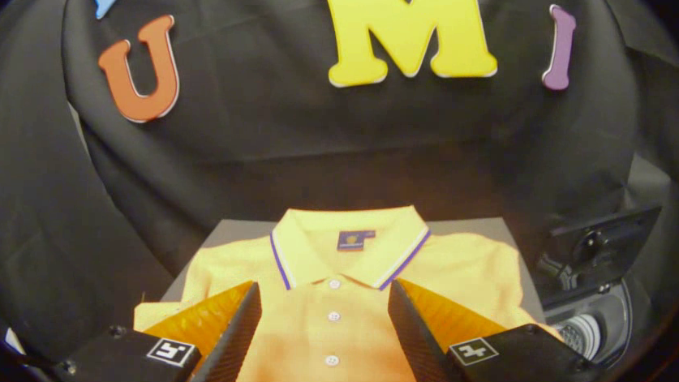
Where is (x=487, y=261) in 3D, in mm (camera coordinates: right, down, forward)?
(150, 82, 223)

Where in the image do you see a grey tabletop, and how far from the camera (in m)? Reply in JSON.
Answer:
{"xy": [225, 233], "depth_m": 0.320}

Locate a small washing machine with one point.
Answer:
[595, 322]

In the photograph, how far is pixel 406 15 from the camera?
372mm

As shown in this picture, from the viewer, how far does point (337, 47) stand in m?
0.43

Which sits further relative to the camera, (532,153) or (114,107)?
(532,153)

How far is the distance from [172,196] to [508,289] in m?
0.82

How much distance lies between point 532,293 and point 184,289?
1.166 feet

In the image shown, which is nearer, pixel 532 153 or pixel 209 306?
pixel 209 306

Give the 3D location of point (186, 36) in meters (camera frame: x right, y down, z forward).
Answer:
(-0.331, -0.386, 0.393)

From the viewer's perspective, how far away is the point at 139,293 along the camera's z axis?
68.4 centimetres

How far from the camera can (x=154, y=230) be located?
29.85 inches

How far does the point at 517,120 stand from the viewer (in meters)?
0.54

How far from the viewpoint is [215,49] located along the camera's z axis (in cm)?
42.2

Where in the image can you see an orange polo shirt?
(330,349)

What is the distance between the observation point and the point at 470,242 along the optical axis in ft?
0.82

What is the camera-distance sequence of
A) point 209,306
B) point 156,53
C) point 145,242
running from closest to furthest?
point 209,306 < point 156,53 < point 145,242

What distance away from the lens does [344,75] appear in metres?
0.47

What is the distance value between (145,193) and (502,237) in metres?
0.91

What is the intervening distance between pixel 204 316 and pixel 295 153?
1.730 ft
